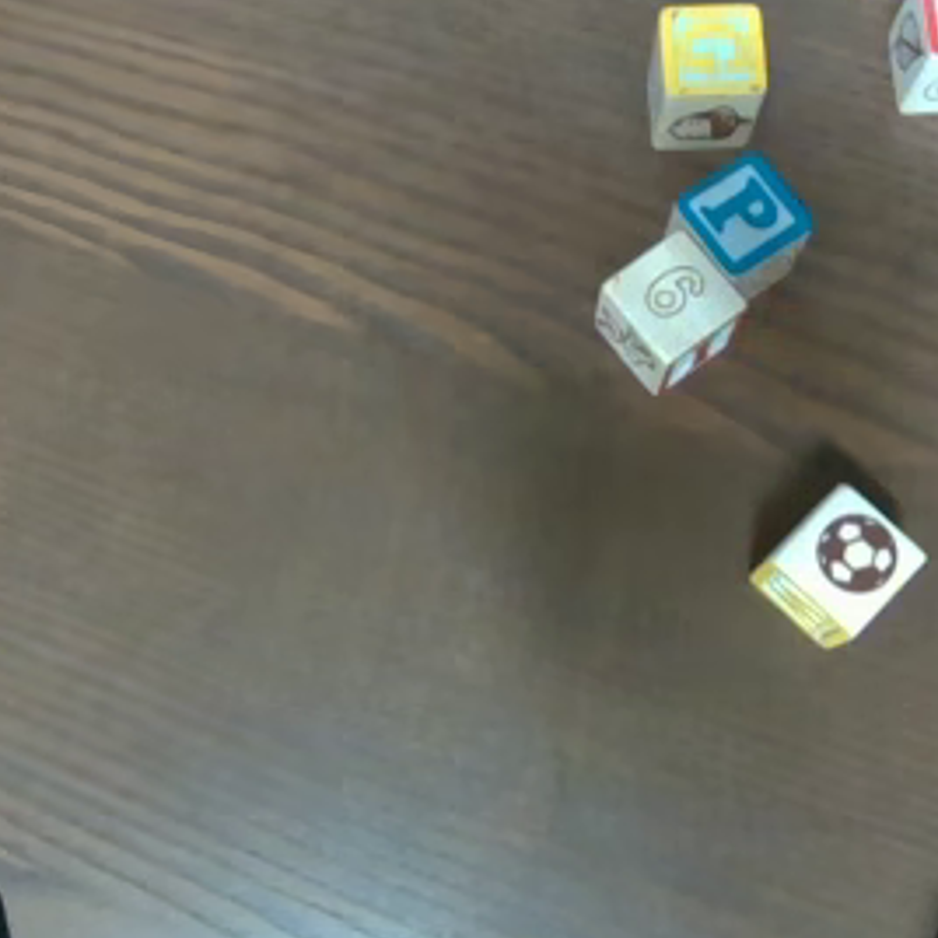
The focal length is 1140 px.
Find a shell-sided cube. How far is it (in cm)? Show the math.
Pixel: (708, 57)
Edges: (707, 5), (707, 148)
Size in pixels = 148 − 5 = 143 px
Real size ≈ 4.1 cm
Distance = focal length × real size ÷ size in pixels = 1140 × 4.1 ÷ 143 = 32.7 cm
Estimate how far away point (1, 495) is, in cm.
34.5
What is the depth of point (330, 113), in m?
0.37
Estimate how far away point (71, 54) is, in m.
0.38
